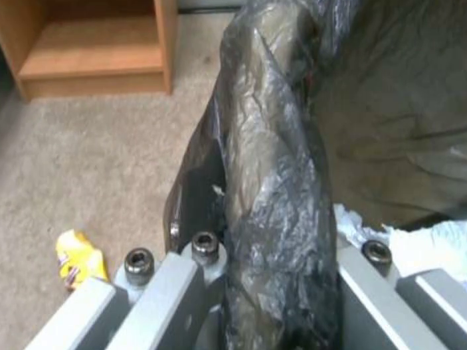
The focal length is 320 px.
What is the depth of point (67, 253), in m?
0.575
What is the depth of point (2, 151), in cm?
77.5
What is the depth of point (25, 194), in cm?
69.9
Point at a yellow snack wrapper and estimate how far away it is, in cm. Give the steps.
Location: (81, 260)
Endpoints: (59, 263), (101, 252)
Size in pixels = sqrt((101 - 59)^2 + (263 - 252)^2) = 43 px
Actual size: about 7.4 cm
Depth = focal length * actual size / size in pixels = 320 * 7.4 / 43 = 55.1 cm
